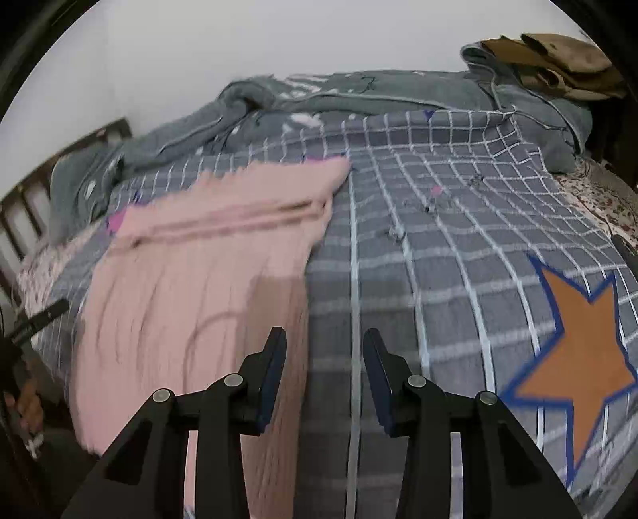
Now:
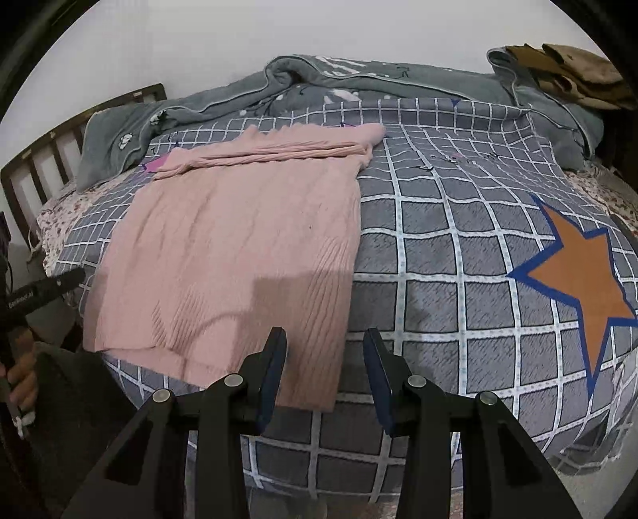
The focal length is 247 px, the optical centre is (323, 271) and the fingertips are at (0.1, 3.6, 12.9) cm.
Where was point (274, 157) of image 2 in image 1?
[220, 227]
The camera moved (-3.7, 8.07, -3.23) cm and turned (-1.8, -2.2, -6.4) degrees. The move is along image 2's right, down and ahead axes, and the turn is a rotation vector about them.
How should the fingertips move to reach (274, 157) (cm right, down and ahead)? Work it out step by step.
Same point in image 1: (220, 227)
Lens distortion: too large to triangulate
Estimated depth ≈ 29.4 cm
Right of the camera ≈ -6.5 cm
Down from the camera ≈ -15.0 cm
From the fingertips = (right, down, depth) - fingertips = (-6.5, -15.0, 29.4) - (0.1, 3.6, 12.9) = (-6.6, -18.6, 16.5) cm
Between the fingers? no
